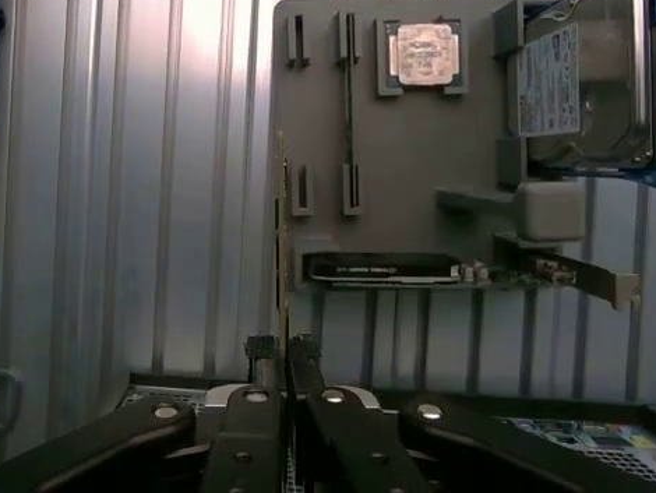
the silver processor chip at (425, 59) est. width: 5 cm
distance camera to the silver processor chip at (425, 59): 39 cm
